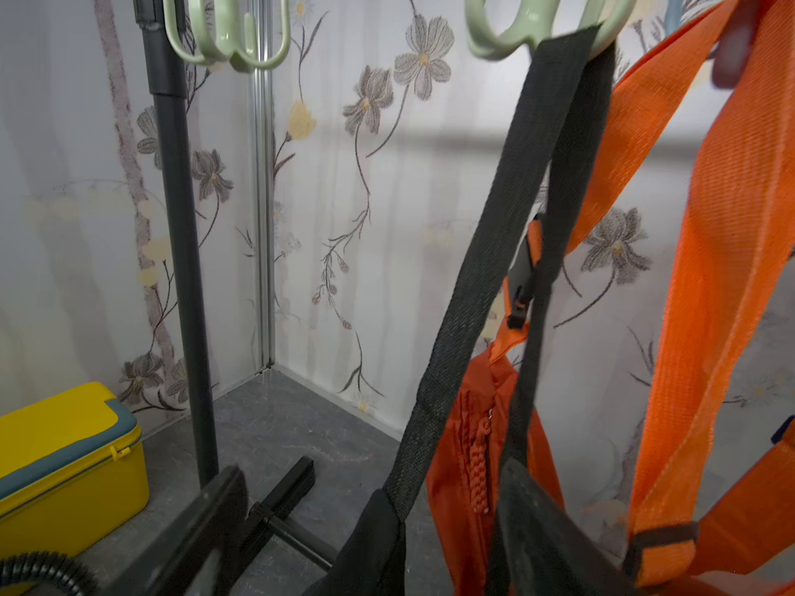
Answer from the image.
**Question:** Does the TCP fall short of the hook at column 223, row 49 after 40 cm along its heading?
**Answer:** No.

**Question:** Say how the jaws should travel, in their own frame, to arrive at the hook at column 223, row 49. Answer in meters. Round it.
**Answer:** left by 0.09, up by 0.12, forward by 0.19

